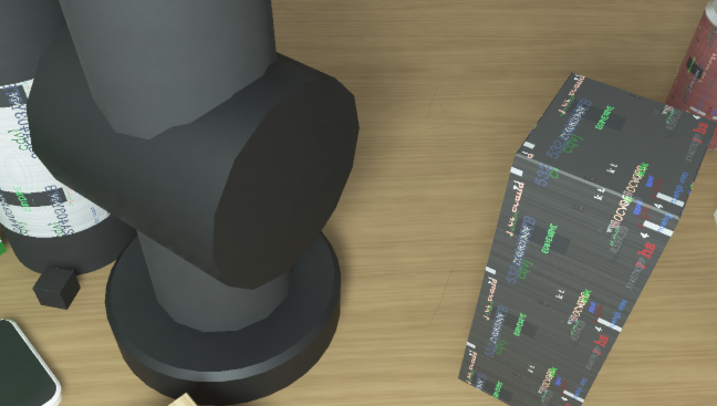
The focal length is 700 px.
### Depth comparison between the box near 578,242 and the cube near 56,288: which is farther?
the cube

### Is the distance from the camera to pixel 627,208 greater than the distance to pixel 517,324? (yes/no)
no

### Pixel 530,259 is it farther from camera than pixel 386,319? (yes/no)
no

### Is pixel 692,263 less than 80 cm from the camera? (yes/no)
yes

